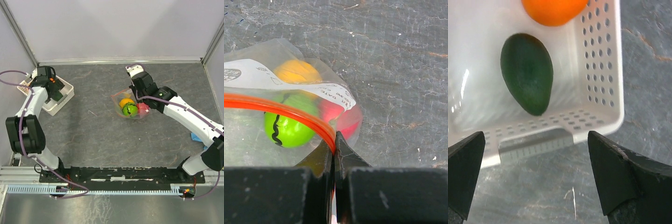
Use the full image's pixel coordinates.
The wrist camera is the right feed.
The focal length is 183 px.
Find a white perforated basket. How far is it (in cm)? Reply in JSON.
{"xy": [598, 70], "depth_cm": 22.4}
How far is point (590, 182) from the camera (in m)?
0.319
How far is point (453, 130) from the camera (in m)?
0.239
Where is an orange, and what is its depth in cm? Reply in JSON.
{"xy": [554, 9], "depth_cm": 17.9}
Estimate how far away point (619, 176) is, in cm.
9.2
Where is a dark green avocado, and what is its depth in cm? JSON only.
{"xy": [527, 72], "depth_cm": 18.9}
